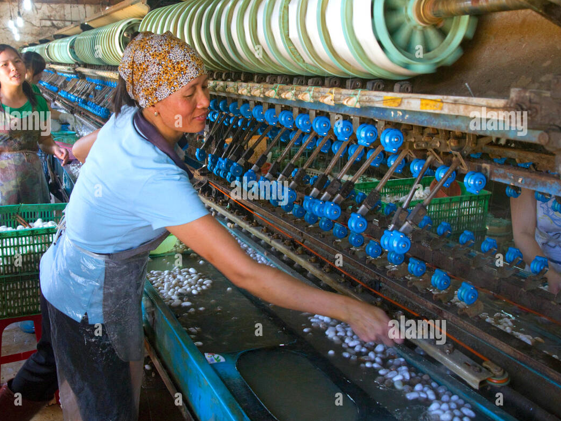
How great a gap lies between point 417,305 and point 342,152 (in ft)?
2.91

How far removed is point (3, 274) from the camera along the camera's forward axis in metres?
2.52

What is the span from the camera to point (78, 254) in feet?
5.54

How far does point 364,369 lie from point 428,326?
29cm

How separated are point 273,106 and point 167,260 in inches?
45.6

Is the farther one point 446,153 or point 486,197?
point 486,197

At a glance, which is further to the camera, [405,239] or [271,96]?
[271,96]

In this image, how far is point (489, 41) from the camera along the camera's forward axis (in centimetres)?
178

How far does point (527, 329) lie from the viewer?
2.31m

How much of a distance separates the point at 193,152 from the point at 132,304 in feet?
8.05

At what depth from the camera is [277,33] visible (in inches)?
89.3

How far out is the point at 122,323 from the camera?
181 cm

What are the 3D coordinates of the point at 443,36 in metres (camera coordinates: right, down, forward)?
(0.55, -0.59, 1.81)

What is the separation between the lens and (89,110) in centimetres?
715

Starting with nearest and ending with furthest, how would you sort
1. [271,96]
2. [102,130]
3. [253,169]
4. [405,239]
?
[102,130]
[405,239]
[271,96]
[253,169]

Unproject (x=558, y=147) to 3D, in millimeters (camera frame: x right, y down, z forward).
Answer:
(649, -147, 1253)

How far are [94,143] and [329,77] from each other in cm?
114

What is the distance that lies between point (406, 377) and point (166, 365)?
1068 millimetres

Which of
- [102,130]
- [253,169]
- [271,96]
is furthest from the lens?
[253,169]

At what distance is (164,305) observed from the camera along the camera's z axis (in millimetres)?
2440

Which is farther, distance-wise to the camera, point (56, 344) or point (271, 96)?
point (271, 96)

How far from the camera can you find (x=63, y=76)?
1202cm

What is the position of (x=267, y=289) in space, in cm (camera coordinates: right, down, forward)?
(-4, 21, 142)
